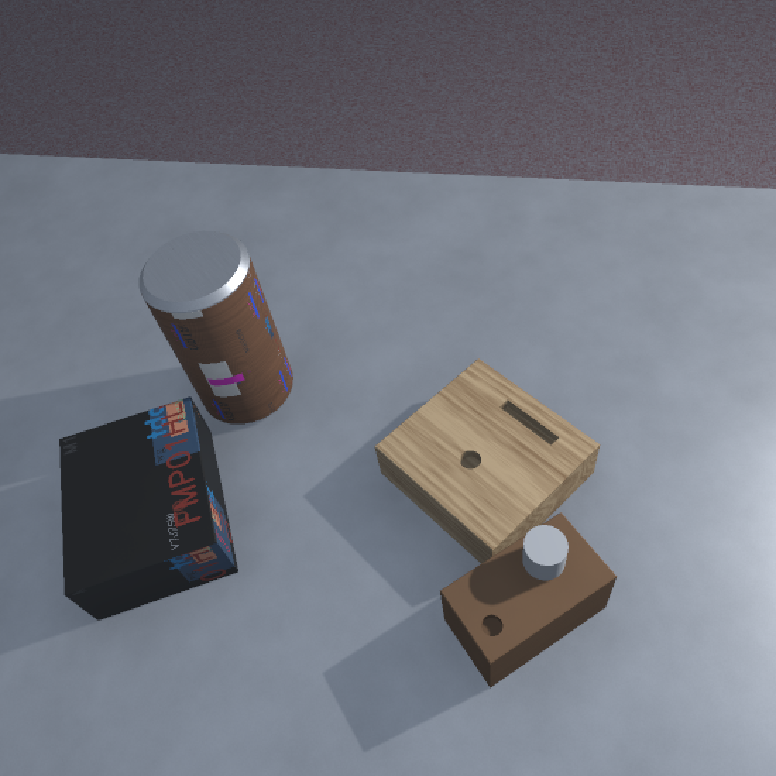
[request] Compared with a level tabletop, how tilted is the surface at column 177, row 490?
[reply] About 0 degrees
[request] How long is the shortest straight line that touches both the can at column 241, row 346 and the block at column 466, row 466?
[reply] About 8.8cm
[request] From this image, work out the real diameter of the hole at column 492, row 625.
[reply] About 1.0cm
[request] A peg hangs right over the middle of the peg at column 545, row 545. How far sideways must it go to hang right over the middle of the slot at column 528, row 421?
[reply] About 9.2cm
